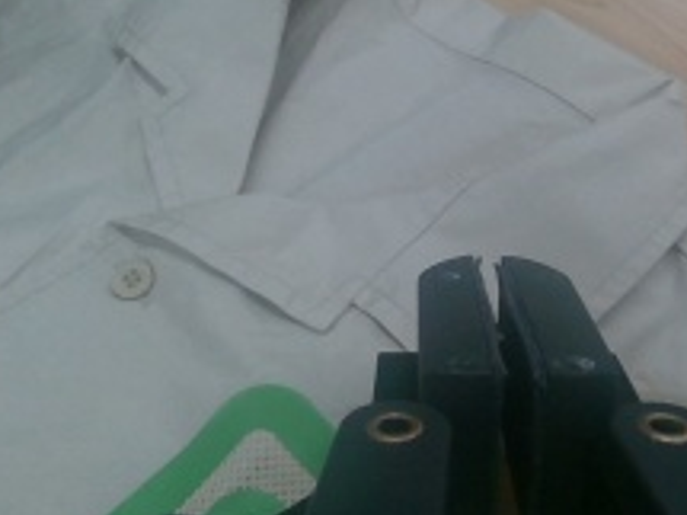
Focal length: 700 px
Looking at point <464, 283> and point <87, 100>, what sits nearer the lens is point <464, 283>.
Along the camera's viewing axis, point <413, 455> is 7 cm out.
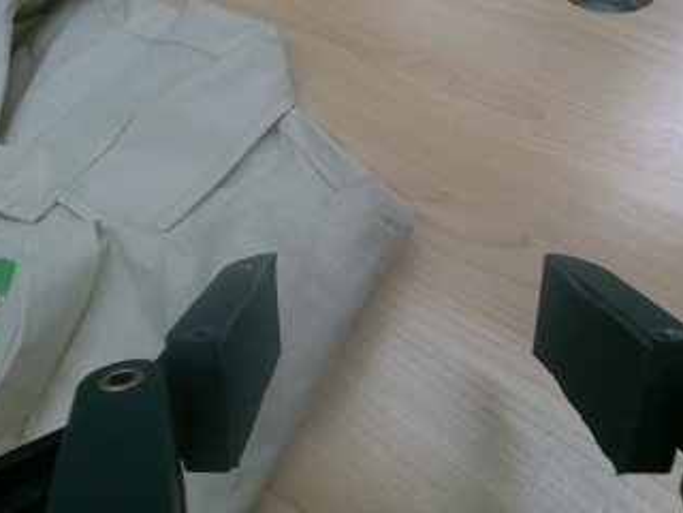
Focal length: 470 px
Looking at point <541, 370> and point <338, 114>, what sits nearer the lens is point <541, 370>.
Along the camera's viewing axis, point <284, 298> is 12 cm out.
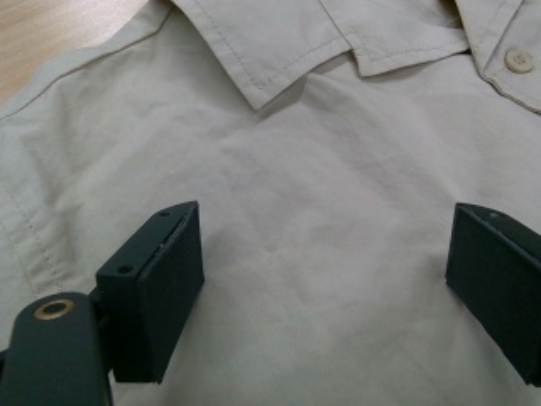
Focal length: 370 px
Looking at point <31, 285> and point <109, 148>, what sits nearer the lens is point <31, 285>.
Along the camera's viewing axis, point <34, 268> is 10 cm out.
